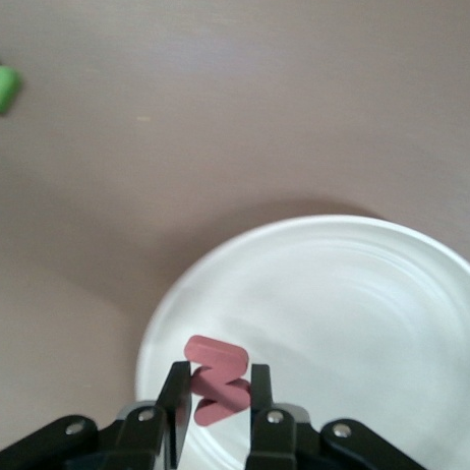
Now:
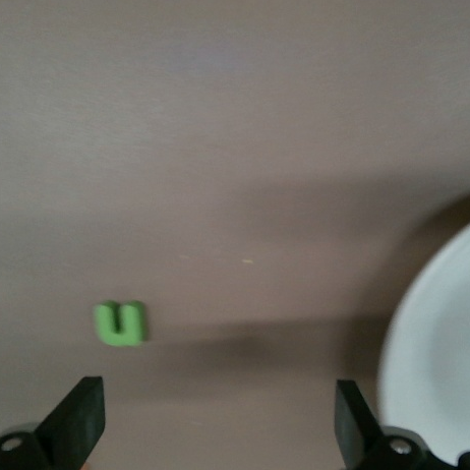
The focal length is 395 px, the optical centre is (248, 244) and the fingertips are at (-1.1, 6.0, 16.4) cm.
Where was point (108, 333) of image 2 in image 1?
out of view
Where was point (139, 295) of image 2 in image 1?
[26, 70]
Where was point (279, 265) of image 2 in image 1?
[166, 142]
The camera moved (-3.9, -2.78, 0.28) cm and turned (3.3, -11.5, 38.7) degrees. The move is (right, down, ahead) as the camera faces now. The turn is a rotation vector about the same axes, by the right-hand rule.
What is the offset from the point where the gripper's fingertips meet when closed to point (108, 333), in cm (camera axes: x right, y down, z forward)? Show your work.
Same point in image 1: out of view, so can't triangulate
Depth by eye ≈ 21.4 cm
Right of the camera = (x - centre x) × depth / focal length = (108 - 248) × 21.4 / 395 = -7.6 cm
Down from the camera = (y - centre y) × depth / focal length = (333 - 244) × 21.4 / 395 = 4.8 cm
Offset = (right, down, depth) - fingertips = (-7.6, 4.8, 21.4) - (-1.1, 6.0, 16.4) = (-6.5, -1.2, 5.0) cm
If I closed now, would that point be between the fingertips? no
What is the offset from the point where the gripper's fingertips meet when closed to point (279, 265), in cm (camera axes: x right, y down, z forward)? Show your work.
Same point in image 1: (166, 142)
Lens distortion: small
With the camera's turn undone = (166, 142) rotated by (-3.3, 11.5, -38.7) degrees = (205, 212)
Disparity in x = 205 - 279 = -74 px
Pixels from centre = 205 - 248 = -43 px
Depth = (focal length × move right - pixels from centre × move ahead) / disparity = (395 × (-3.9) - (-43) × 0.28) / (-74) = (-1540.5 - (-12.04)) / (-74) = -1528.46 / (-74) = 20.7 cm
Right of the camera = (x - centre x) × depth / focal length = (279 - 248) × 20.7 / 395 = 1.6 cm
Down from the camera = (y - centre y) × depth / focal length = (265 - 244) × 20.7 / 395 = 1.1 cm
Offset = (right, down, depth) - fingertips = (1.6, 1.1, 20.7) - (-1.1, 6.0, 16.4) = (2.7, -4.9, 4.3) cm
If I closed now, would that point be between the fingertips? no
